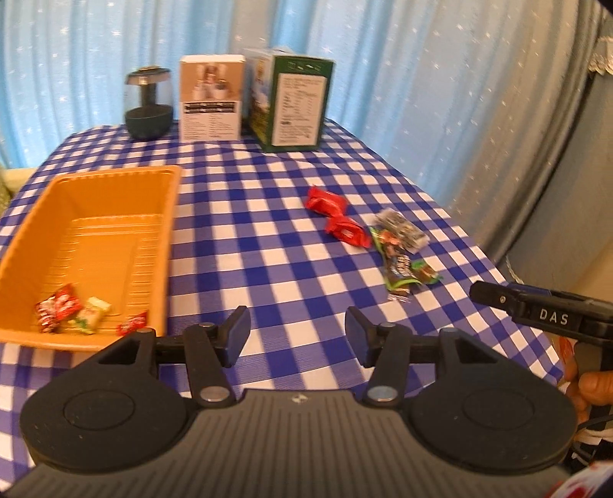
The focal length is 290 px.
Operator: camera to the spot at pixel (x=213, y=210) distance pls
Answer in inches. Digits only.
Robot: 15.7
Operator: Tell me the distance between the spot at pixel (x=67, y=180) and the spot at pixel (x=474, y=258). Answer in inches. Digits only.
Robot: 25.1
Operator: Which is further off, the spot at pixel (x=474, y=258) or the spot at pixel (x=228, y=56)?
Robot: spot at pixel (x=228, y=56)
